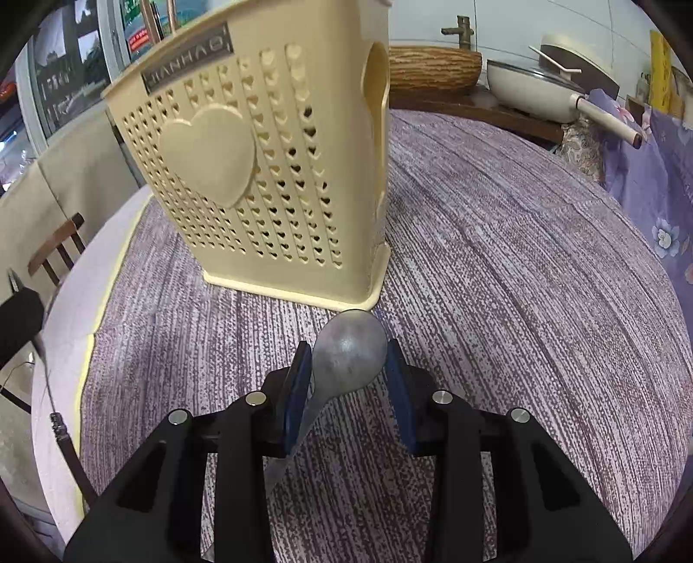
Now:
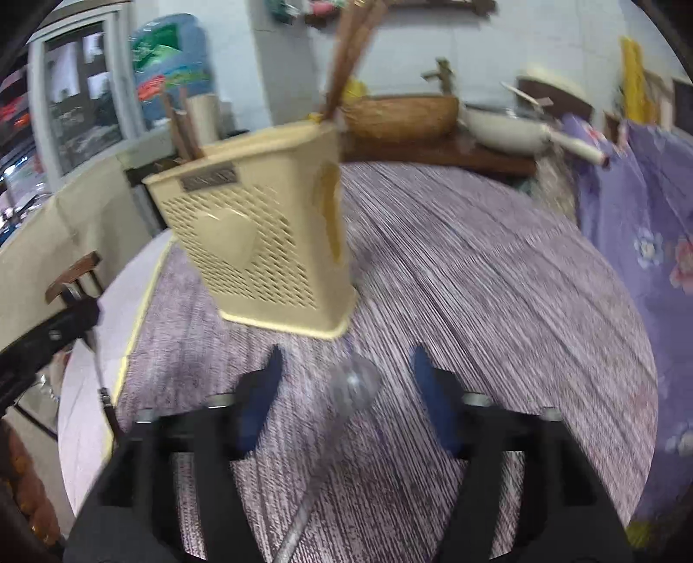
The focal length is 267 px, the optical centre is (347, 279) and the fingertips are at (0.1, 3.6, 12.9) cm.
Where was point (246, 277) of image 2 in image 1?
[235, 221]
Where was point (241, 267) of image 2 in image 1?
[228, 204]
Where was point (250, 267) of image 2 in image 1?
[241, 203]
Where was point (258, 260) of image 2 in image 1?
[256, 191]
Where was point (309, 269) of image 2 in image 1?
[338, 201]
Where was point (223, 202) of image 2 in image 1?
[203, 94]
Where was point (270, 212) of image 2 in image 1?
[283, 99]
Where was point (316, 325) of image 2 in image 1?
[338, 292]
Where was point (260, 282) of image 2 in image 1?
[256, 227]
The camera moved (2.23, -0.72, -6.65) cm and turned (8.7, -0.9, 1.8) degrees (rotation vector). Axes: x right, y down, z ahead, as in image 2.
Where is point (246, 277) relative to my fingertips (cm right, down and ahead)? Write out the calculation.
In image 1: (235, 221)
Lens distortion: too large to triangulate
Estimated depth ≈ 19.0 cm
Right of the camera ≈ -7.5 cm
Down from the camera ≈ -0.1 cm
Offset = (right, down, depth) − fingertips = (-7.5, -0.1, 19.0) − (0.1, 3.6, 12.9) = (-7.6, -3.7, 6.1) cm
Would the fingertips close on that exact spot? no
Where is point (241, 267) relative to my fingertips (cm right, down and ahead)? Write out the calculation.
In image 1: (228, 204)
Lens distortion: too large to triangulate
Estimated depth ≈ 18.2 cm
Right of the camera ≈ -7.6 cm
Down from the camera ≈ -0.9 cm
Offset = (right, down, depth) − fingertips = (-7.6, -0.9, 18.2) − (0.1, 3.6, 12.9) = (-7.7, -4.5, 5.3) cm
Would the fingertips close on that exact spot? no
